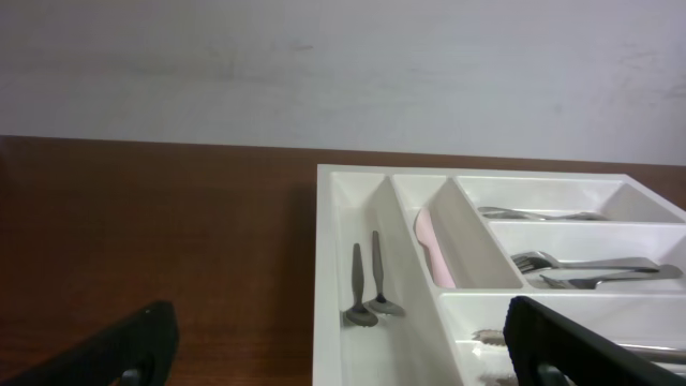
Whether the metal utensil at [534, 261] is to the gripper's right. Yes
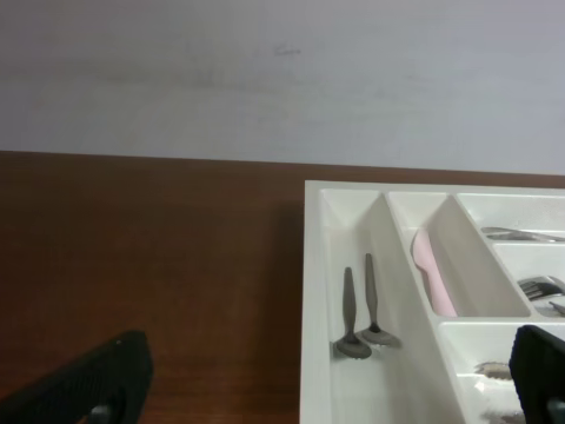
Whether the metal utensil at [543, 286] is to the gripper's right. Yes
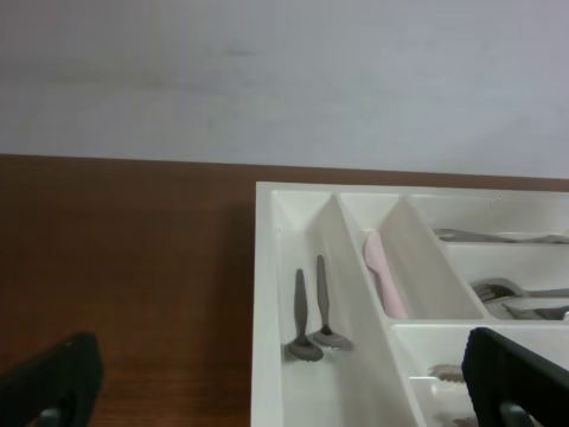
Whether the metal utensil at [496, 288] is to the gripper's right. Yes
